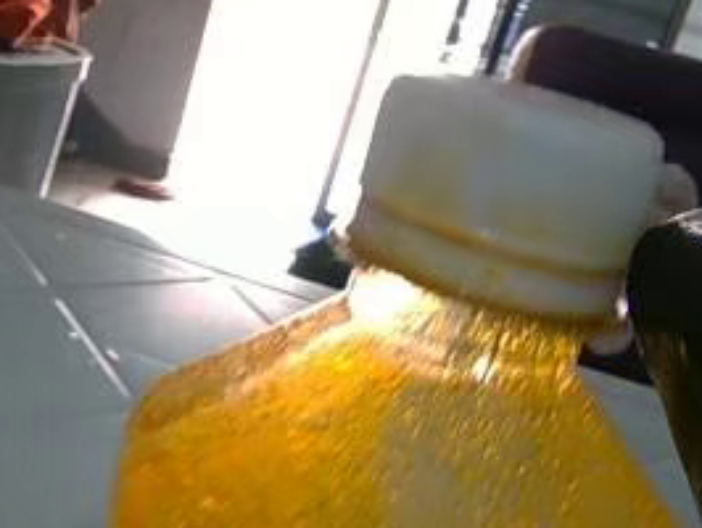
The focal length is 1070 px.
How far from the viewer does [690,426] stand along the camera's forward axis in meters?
0.094

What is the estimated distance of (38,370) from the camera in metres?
0.431

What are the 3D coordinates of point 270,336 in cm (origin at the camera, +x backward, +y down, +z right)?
(-12.2, 0.8, -0.9)

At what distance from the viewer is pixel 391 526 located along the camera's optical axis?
103 mm

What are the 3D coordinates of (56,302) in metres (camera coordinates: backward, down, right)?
(-0.501, 0.019, -0.141)

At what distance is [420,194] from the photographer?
0.100 metres

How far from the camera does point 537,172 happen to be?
97 millimetres

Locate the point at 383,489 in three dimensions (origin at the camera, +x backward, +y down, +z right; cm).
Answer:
(-10.4, 2.1, 0.3)

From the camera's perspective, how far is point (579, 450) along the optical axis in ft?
0.357

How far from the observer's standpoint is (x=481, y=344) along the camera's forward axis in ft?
0.341

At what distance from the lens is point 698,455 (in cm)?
9.3

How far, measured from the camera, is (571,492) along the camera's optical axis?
10.7 centimetres
